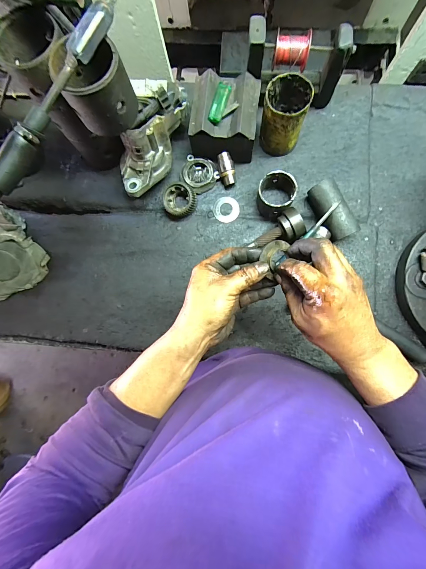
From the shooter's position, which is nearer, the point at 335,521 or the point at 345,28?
the point at 335,521

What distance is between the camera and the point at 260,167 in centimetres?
53.2

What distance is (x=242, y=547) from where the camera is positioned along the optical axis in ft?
0.47

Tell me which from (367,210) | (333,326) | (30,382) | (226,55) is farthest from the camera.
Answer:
(30,382)

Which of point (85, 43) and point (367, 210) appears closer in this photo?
point (85, 43)

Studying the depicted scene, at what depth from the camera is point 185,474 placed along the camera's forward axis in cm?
18.3

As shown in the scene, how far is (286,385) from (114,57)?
43.5 cm

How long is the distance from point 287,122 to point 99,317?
1.640 ft

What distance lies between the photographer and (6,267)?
1.716 ft

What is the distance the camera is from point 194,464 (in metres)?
0.19

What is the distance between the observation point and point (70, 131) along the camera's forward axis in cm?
44.5

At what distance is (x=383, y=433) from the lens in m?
0.27

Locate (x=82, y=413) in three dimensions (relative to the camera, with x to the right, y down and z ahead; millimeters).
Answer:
(-154, 151, 307)

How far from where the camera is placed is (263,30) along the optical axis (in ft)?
1.31

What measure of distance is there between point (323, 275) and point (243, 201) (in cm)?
30.4

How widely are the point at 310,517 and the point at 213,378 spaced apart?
0.16 metres

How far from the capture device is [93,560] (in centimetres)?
13.6

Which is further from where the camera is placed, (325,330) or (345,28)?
(345,28)

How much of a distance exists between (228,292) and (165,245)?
0.27m

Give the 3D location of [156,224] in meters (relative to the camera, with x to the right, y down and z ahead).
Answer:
(-0.116, -0.123, 0.538)

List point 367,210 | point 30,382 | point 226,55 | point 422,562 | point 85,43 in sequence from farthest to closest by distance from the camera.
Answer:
point 30,382, point 226,55, point 367,210, point 85,43, point 422,562

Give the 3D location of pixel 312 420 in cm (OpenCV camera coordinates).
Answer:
(9.0, 12.3, 23.6)

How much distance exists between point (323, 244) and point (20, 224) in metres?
0.60
